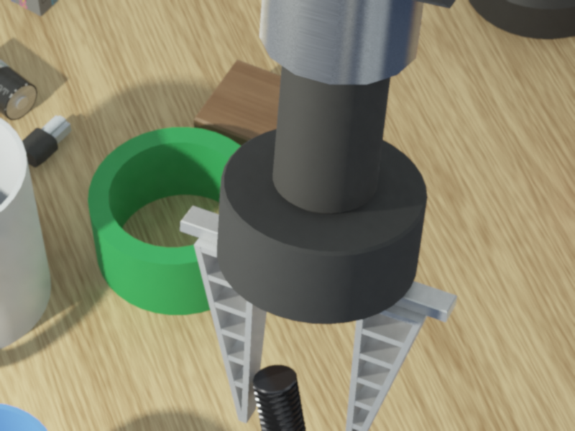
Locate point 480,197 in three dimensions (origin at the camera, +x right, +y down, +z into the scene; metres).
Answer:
(0.113, -0.011, 1.231)

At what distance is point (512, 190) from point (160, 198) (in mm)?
207

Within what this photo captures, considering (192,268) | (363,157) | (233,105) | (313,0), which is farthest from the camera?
(233,105)

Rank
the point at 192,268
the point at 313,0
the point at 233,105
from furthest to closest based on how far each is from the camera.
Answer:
the point at 233,105
the point at 192,268
the point at 313,0

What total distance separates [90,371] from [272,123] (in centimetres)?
18.5

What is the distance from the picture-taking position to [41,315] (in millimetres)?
1186

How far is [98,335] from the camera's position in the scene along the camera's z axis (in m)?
1.177

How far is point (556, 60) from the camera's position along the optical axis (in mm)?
1296

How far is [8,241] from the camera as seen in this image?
1.115 m

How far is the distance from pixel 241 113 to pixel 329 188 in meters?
0.437

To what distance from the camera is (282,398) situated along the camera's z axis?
2.953 ft

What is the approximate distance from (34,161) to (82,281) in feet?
0.298

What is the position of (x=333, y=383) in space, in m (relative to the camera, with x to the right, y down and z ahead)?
(0.025, 0.093, 1.152)

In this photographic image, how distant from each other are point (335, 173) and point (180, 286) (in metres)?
0.377

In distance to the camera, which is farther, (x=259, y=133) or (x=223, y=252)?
(x=259, y=133)

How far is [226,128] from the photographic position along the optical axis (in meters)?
1.228

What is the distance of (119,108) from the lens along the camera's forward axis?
128.2cm

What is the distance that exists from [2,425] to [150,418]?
10.9 cm

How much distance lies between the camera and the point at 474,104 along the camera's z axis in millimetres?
1275

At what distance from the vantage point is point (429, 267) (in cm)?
120.0

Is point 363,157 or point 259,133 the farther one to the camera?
point 259,133

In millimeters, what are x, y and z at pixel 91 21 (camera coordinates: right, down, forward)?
(-124, -123, 1329)

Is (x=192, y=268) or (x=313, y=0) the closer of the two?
(x=313, y=0)
